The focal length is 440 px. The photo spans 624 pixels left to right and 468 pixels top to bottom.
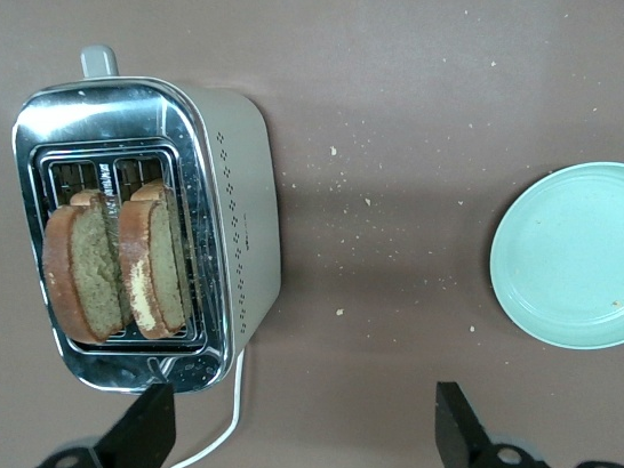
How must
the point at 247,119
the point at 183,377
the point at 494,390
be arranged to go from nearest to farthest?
the point at 183,377 → the point at 247,119 → the point at 494,390

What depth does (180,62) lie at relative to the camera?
1.560ft

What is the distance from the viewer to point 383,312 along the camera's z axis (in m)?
0.508

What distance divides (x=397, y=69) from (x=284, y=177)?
0.164 m

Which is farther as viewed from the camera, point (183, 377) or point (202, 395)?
point (202, 395)

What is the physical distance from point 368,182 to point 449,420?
36.1cm

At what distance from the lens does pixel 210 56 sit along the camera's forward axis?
469mm

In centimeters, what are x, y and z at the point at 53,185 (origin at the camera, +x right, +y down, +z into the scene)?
(-19.1, -3.6, 33.4)

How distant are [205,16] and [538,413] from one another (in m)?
0.580

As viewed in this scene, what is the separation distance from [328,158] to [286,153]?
0.046 m

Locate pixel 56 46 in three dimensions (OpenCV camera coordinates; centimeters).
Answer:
(-28.1, -20.8, 49.5)

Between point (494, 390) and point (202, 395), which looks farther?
point (202, 395)

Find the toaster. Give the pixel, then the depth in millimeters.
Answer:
(234, 231), 355 millimeters

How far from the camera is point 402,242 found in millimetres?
483

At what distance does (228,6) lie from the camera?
17.81 inches

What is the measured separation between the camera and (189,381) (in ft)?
1.176

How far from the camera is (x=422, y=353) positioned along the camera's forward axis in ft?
1.683

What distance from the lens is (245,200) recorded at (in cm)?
38.2
